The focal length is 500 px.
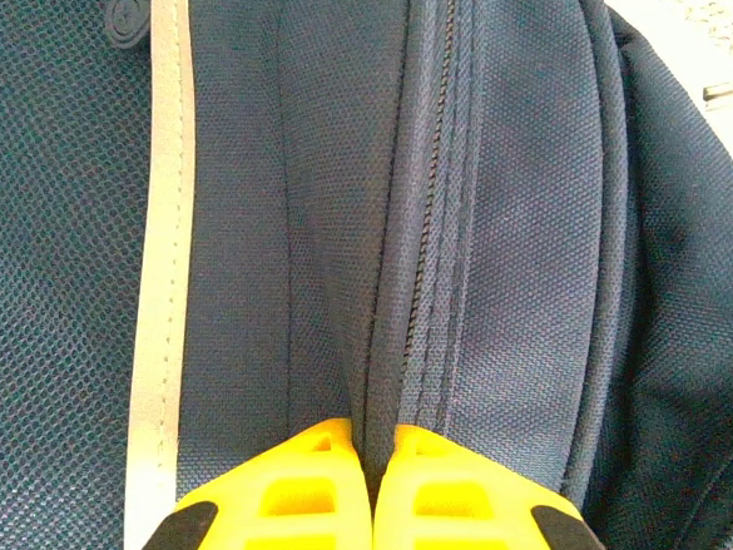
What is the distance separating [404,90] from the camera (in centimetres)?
8.1

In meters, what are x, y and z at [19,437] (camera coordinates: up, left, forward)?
(-0.038, 0.081, 0.114)

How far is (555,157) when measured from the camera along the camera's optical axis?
0.108 meters

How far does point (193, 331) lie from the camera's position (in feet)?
0.363

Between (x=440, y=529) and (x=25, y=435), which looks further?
(x=25, y=435)

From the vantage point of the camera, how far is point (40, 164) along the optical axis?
0.124m

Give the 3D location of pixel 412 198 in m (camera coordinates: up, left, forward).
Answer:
(0.013, -0.008, 0.081)

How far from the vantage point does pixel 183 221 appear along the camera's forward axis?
11.5 cm

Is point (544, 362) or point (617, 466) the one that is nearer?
point (544, 362)

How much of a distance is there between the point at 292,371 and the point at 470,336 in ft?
0.130

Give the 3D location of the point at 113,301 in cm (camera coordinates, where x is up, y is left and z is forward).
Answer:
(-0.6, 6.2, 12.0)

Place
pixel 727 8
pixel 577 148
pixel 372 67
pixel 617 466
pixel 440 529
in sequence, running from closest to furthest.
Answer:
pixel 440 529
pixel 372 67
pixel 577 148
pixel 617 466
pixel 727 8

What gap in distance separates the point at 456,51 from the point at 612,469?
14.0 cm

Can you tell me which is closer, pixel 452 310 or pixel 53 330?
pixel 452 310

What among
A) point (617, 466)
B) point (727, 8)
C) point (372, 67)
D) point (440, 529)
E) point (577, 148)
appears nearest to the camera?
point (440, 529)

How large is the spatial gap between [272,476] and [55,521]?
73 mm

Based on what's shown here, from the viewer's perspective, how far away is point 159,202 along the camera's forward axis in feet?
0.378

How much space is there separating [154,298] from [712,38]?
0.727 metres

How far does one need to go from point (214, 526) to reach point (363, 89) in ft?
0.233

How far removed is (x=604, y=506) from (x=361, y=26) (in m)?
0.159

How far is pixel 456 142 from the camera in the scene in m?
0.086

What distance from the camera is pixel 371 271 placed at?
0.085 meters

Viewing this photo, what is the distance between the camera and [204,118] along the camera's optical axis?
0.117 m
